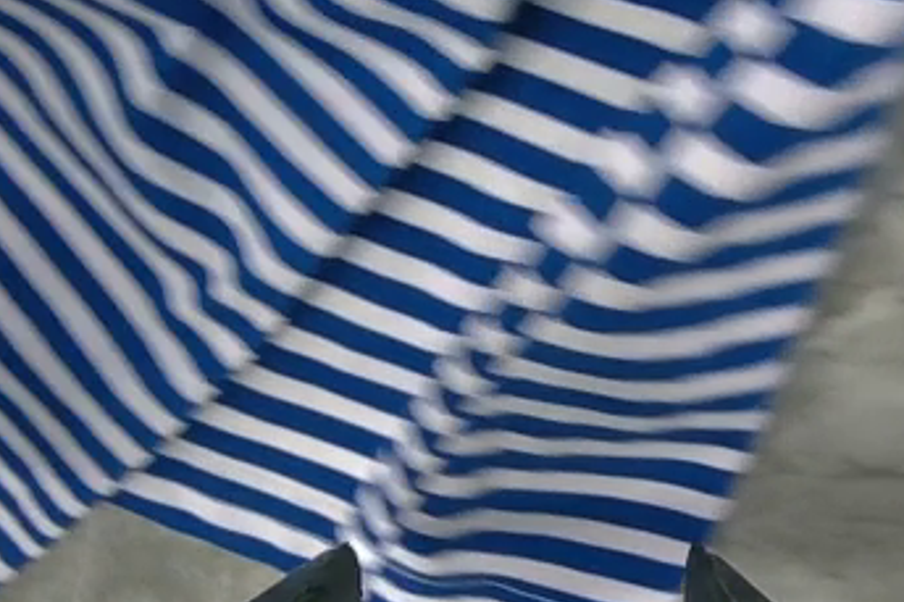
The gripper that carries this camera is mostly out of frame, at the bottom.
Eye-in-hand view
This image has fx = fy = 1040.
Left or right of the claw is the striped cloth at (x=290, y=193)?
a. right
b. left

b. left

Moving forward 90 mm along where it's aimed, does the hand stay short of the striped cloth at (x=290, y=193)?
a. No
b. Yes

a. No

